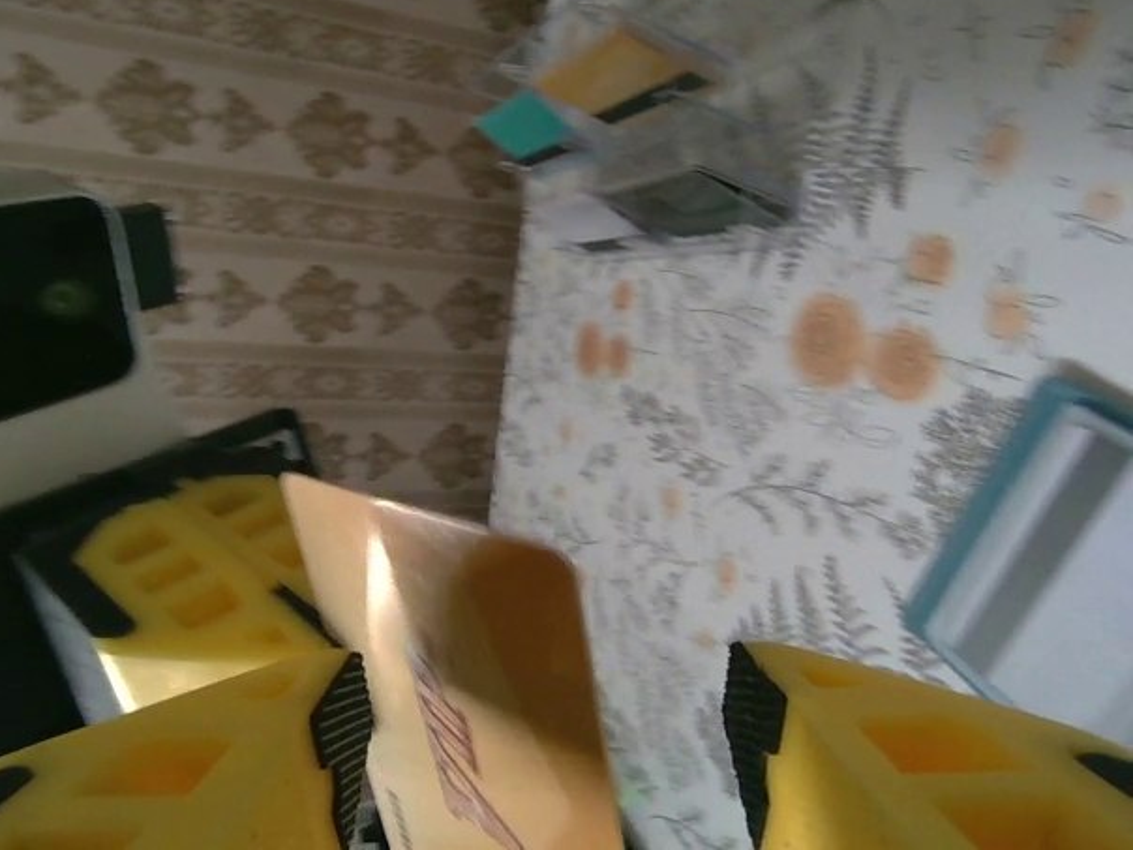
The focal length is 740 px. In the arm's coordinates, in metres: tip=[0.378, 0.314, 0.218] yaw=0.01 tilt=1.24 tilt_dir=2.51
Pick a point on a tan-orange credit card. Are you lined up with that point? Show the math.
Tan-orange credit card: at (462, 635)
Going straight down, the gripper lands at: (547, 678)
Offset right in the picture: about 0.003 m
Offset up in the picture: about 0.007 m
Picture right, in the arm's axes = (cos(yaw), sin(yaw)) = (cos(0.01), sin(0.01)) = (1.000, 0.010)
Picture up, in the arm's axes = (-sin(yaw), cos(yaw)) = (-0.010, 1.000)
Move = offset right * picture right + offset up * picture up = 0.003 * (1.000, 0.010) + 0.007 * (-0.010, 1.000) = (0.003, 0.007) m
Target = tip + move = (0.378, 0.314) + (0.003, 0.007) = (0.381, 0.321) m
Length of the move = sqrt(0.003^2 + 0.007^2) = 0.008 m
Lined up (within 0.02 m)? 0.008 < 0.02, so yes
